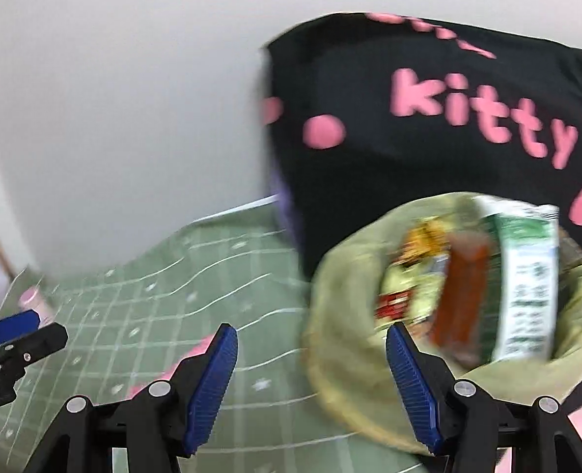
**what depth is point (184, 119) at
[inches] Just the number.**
15.6

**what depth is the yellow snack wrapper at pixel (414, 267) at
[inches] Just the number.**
10.0

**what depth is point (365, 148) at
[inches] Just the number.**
12.0

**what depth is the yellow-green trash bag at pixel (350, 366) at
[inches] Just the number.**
8.2

